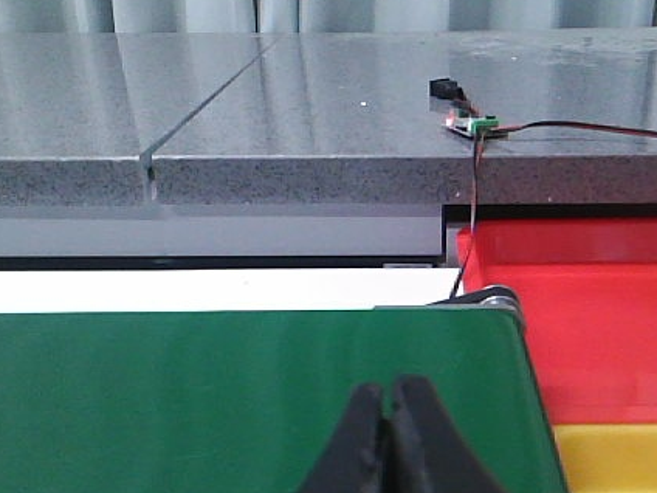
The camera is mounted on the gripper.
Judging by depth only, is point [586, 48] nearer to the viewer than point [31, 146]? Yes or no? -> no
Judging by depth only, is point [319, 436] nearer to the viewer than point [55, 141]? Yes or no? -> yes
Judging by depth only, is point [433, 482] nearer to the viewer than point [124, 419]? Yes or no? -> yes
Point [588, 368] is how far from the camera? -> 45.8 centimeters
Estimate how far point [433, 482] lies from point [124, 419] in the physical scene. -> 26.8 centimeters
